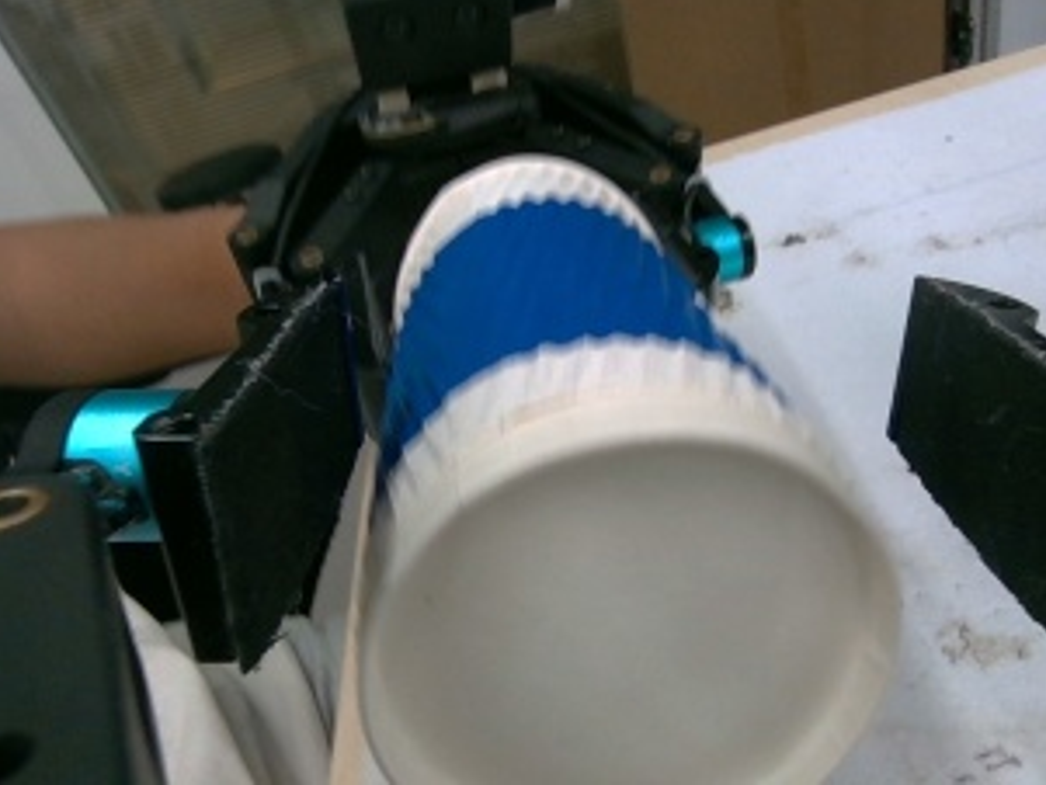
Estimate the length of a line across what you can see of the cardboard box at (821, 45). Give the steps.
True size ~ 80.4 cm
Edge pixels: (627, 45), (943, 45)
Size in pixels = 943 - 627 = 316 px
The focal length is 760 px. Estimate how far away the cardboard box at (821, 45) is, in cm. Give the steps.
Distance from the camera = focal length * true size / size in pixels = 760 * 80.4 / 316 = 193.4 cm
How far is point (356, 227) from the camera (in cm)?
17.4
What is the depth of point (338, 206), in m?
0.182
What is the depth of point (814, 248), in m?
0.392
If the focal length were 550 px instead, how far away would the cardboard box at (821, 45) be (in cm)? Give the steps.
Distance from the camera = focal length * true size / size in pixels = 550 * 80.4 / 316 = 139.9 cm
